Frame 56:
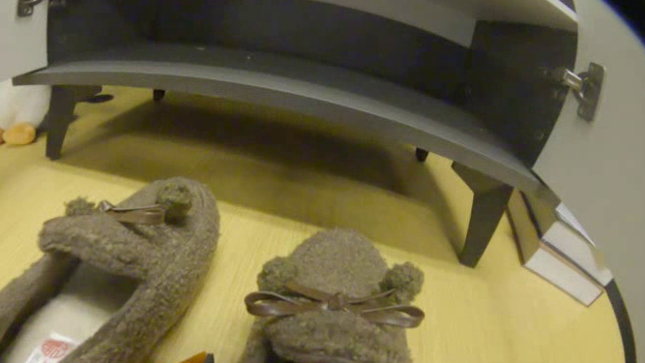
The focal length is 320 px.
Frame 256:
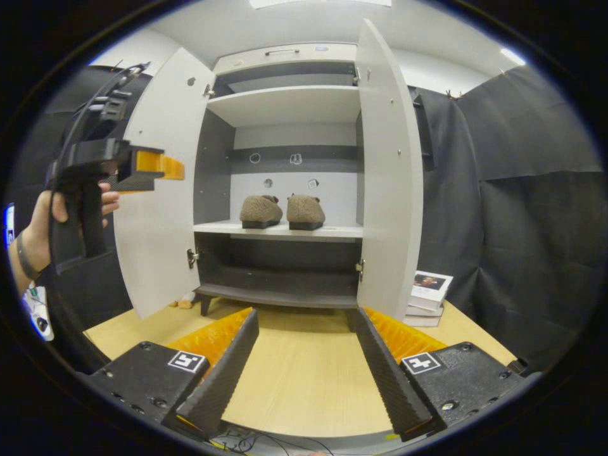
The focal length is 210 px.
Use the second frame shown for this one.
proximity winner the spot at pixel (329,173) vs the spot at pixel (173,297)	The spot at pixel (173,297).
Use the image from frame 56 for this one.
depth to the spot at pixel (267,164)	0.342 meters.
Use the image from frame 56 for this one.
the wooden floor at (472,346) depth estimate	0.199 meters.
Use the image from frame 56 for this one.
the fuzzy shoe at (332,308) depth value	0.113 meters.
